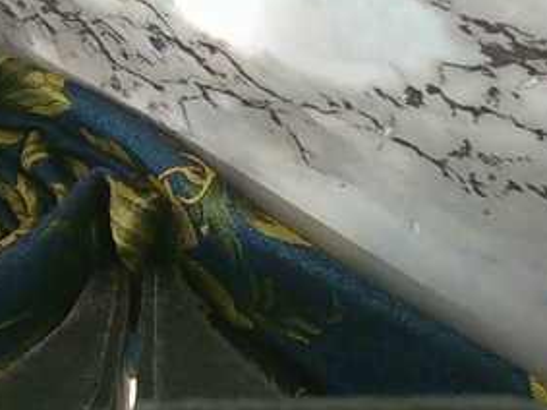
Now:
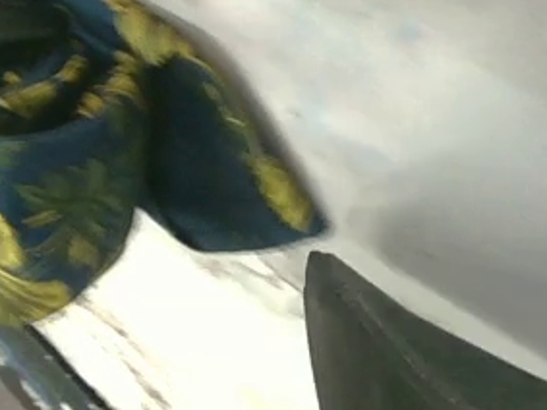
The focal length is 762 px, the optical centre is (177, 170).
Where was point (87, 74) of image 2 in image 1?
moved
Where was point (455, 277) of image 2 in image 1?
out of view
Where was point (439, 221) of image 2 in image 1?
out of view
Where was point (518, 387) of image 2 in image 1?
on the gripper
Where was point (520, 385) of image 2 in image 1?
on the gripper
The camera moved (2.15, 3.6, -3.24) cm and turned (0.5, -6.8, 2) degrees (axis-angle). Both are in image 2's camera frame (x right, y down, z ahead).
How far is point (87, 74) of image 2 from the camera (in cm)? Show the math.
Same point in image 1: it moved, so can't triangulate
Depth by eye ≈ 17.0 cm
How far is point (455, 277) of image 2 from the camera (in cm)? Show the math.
Same point in image 1: out of view, so can't triangulate
Depth by eye ≈ 14.0 cm
